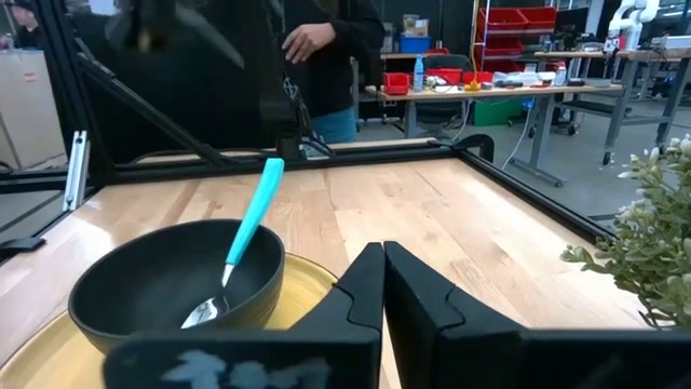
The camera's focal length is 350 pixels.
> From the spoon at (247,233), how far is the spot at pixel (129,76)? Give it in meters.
0.622 m.
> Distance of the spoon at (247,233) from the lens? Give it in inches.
12.4 in.
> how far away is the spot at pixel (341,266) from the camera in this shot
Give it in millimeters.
405 mm.
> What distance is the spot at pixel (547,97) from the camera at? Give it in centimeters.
277.4 cm.
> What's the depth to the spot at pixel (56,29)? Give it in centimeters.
55.3 cm.
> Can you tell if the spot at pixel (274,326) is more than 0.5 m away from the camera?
No.
